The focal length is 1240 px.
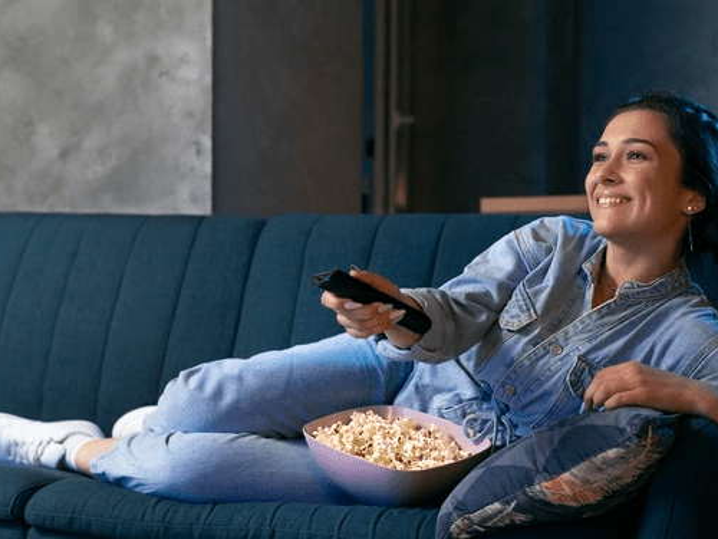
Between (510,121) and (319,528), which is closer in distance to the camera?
(319,528)

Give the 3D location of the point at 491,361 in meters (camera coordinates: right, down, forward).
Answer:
(0.22, 0.15, 2.04)

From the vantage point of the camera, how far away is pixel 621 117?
6.75ft

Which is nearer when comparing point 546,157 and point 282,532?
point 282,532

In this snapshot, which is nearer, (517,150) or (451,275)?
(451,275)

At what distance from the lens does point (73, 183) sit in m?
4.18

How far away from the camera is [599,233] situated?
197 centimetres

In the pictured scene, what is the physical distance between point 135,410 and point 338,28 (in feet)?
9.35

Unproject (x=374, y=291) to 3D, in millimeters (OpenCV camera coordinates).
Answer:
(22, 31, 1805)

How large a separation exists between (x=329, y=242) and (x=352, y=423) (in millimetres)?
772

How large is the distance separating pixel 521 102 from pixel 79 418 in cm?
409

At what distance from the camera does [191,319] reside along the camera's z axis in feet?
9.22

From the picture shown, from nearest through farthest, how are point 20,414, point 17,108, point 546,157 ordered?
point 20,414 < point 17,108 < point 546,157

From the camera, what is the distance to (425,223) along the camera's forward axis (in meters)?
2.63

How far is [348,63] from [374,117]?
1.38 feet

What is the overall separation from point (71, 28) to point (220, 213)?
31.0 inches

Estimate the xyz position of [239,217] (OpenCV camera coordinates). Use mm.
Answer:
(-281, -121, 2914)

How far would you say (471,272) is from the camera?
2.16 m

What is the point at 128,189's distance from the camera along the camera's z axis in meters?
4.11

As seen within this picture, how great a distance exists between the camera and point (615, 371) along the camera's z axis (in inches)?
66.6

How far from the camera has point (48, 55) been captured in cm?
418

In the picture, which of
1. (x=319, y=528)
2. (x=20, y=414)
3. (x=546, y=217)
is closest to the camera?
(x=319, y=528)

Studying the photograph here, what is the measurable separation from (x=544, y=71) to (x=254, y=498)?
4764mm
